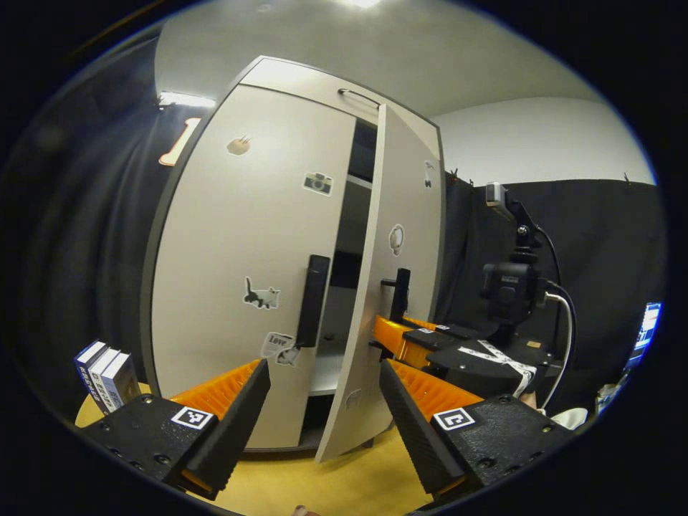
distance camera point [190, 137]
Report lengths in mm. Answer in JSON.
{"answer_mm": 238}
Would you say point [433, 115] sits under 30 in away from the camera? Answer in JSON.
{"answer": false}
